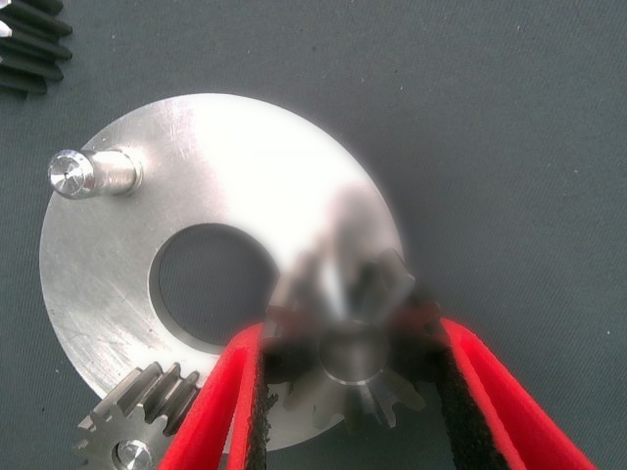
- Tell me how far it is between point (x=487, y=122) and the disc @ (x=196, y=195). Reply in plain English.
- Looks like 0.103 metres.
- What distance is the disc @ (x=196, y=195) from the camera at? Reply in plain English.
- Estimated at 0.133 metres.
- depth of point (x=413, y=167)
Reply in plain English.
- Point (x=413, y=167) sits about 0.131 metres away.
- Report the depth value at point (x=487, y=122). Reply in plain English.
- It's 0.127 metres away.
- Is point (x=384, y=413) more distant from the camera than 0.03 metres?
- yes
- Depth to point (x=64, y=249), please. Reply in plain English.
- About 0.141 metres from the camera.
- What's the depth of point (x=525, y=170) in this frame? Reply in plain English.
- 0.129 metres or so.
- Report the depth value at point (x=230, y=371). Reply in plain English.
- The depth is 0.081 metres.
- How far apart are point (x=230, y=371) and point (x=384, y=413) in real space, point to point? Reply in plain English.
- It's about 0.036 metres.
